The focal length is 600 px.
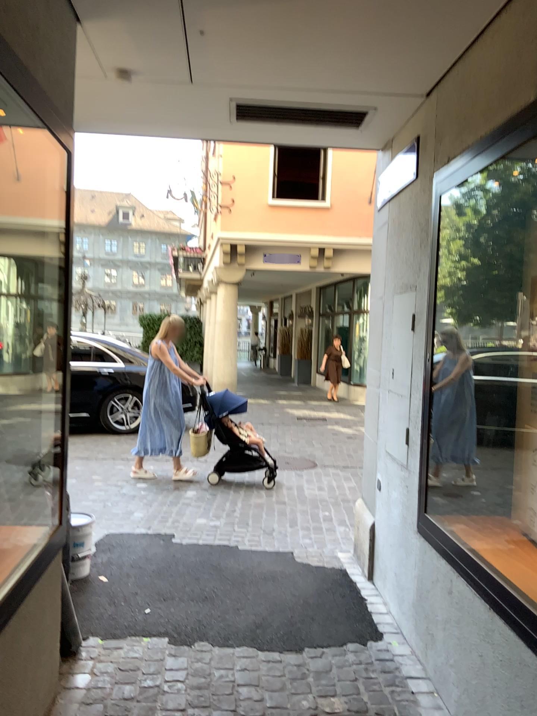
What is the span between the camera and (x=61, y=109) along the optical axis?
7.13ft

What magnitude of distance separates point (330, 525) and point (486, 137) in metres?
3.31

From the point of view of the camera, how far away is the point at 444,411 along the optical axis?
2758 mm

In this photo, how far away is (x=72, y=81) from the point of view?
8.44 feet

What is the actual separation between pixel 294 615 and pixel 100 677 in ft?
3.31

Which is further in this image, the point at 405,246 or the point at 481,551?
the point at 405,246

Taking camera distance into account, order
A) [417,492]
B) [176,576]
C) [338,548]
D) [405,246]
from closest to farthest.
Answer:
[417,492], [405,246], [176,576], [338,548]

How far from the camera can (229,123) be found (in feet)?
11.1

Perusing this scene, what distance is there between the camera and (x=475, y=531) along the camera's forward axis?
2.48 metres

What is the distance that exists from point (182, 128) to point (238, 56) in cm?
114

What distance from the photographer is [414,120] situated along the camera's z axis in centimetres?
306

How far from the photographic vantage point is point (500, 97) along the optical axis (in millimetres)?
2074

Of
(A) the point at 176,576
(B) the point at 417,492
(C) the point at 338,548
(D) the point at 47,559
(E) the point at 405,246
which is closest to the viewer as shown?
(D) the point at 47,559

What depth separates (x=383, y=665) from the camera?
2.65 meters

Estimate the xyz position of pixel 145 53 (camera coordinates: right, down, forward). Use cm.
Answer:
(-52, -126, 247)

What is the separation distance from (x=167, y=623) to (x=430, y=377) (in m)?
1.75

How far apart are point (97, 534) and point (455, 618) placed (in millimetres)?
2810

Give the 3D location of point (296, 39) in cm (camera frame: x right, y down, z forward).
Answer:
(10, -123, 231)

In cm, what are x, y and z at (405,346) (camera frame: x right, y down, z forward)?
(71, -5, 311)

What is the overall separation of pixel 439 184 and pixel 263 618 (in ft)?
7.42

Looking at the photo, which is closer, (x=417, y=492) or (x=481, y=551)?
(x=481, y=551)

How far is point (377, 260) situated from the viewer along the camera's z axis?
3557mm

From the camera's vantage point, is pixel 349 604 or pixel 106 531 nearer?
pixel 349 604
